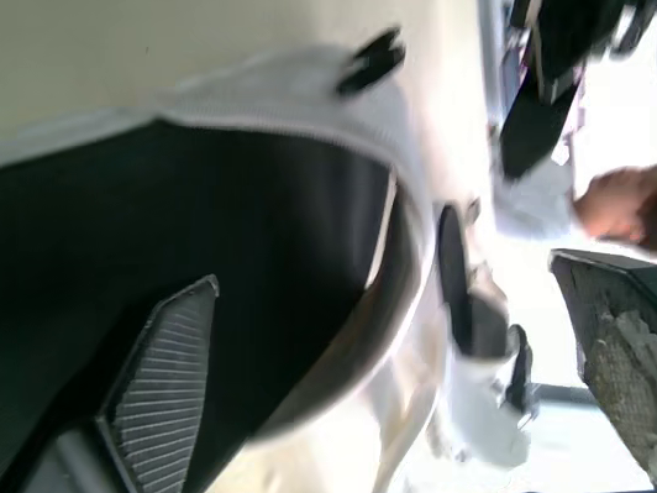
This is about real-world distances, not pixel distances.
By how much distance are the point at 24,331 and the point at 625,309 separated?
11.0 cm

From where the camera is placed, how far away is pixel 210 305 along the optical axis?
0.10 m

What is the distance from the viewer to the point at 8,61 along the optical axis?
94 millimetres

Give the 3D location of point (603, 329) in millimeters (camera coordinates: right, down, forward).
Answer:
(48, 14, 83)

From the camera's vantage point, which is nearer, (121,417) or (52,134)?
(121,417)

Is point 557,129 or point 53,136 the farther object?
point 557,129

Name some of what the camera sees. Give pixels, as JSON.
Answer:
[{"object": "black footbed", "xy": [111, 246]}]

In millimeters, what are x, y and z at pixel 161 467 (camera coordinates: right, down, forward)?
(-26, 34, 73)

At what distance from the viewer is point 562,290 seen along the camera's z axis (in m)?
0.10

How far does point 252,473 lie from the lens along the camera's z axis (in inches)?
6.14

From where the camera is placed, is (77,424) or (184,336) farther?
(184,336)

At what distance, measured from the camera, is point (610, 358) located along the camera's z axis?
0.263ft

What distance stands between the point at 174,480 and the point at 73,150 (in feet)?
0.23

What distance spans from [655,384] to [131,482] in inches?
2.97

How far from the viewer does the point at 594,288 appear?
0.09m

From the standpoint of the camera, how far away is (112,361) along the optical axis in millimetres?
67

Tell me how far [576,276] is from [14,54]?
120 millimetres

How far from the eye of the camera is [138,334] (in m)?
0.07
